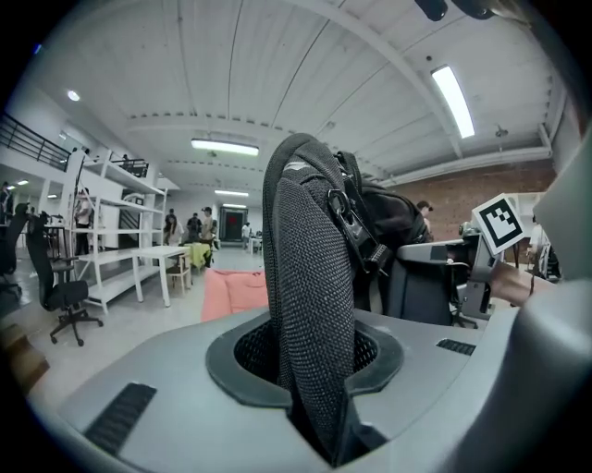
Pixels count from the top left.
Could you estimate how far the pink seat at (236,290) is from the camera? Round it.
Around 77 centimeters.

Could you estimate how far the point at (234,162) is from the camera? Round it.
Around 330 centimeters.

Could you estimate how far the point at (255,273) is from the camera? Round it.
Around 89 centimeters.

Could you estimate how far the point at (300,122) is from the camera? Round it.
Around 194 centimeters.

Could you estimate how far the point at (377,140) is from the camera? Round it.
Around 217 centimeters.

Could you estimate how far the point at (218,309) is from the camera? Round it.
Around 61 centimeters.

